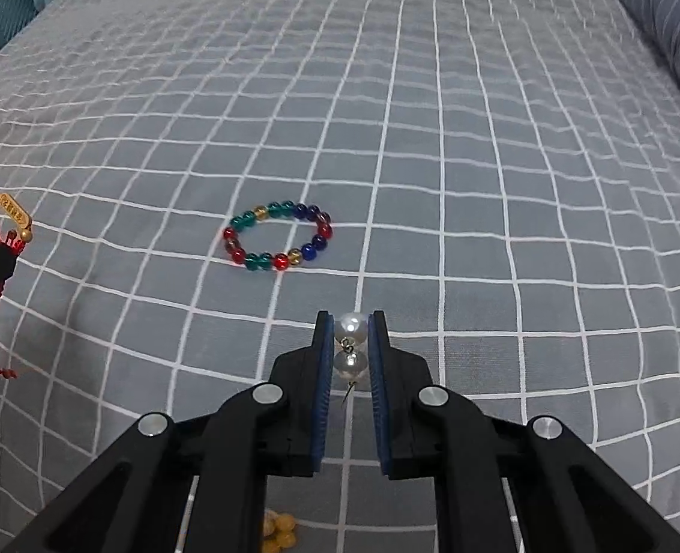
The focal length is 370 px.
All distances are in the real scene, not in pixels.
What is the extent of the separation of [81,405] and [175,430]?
179 millimetres

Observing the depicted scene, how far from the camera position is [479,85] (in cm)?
33.3

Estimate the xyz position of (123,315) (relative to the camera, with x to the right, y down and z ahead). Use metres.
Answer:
(-0.139, 0.029, 0.209)

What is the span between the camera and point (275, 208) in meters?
0.246

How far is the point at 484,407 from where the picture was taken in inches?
7.22

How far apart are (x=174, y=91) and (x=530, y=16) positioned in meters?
0.551

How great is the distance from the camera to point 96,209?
24.9 cm

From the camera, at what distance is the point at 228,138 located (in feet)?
0.944

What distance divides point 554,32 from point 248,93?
48.1 cm

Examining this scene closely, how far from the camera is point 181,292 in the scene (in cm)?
21.7

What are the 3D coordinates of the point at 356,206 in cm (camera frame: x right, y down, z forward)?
(1.1, -4.8, 25.0)

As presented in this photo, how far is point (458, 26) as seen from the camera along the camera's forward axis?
15.76 inches

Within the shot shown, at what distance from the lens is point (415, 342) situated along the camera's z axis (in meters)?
0.202

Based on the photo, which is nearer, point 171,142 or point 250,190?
point 250,190

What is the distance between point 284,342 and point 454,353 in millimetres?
94

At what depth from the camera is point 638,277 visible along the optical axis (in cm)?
21.5

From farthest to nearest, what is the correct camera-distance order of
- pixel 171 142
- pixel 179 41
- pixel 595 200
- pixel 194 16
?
pixel 194 16, pixel 179 41, pixel 171 142, pixel 595 200

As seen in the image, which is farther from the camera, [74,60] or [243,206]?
[74,60]

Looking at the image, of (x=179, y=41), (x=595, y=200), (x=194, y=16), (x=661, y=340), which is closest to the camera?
(x=661, y=340)

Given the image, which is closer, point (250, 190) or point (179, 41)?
point (250, 190)

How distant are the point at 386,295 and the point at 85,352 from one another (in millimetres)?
198

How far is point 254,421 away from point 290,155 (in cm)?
24.2

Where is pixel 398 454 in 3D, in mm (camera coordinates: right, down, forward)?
(11, 35, 65)
